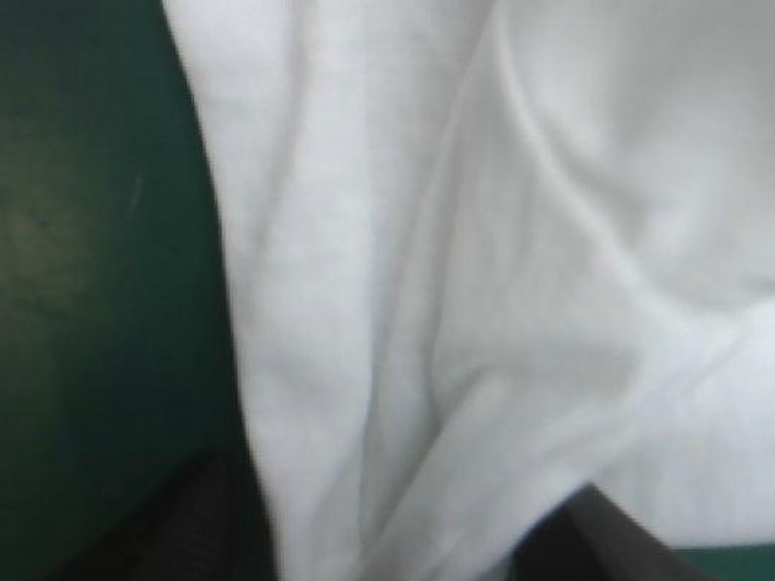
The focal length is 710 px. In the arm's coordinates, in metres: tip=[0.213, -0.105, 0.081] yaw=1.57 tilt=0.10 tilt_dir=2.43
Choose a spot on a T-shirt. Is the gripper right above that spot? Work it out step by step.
T-shirt: pixel (380, 435)
Where the gripper would land: (383, 500)
Error right in the image ≈ 0.000 m
Error up in the image ≈ 0.012 m
Image right, in the arm's axes = (cos(yaw), sin(yaw)) = (cos(1.57), sin(1.57)) = (0.001, 1.000)
Image up, in the arm's axes = (-sin(yaw), cos(yaw)) = (-1.000, 0.001)
Move = error right × image right + error up × image up = 0.000 × (0.001, 1.000) + 0.012 × (-1.000, 0.001) = (-0.012, 0.000) m
Goal = tip + move = (0.213, -0.105) + (-0.012, 0.000) = (0.201, -0.105) m
Length of the move = √((-0.012)² + 0.000²) = 0.012 m
Lined up (within 0.02 m)? 0.012 < 0.02, so yes
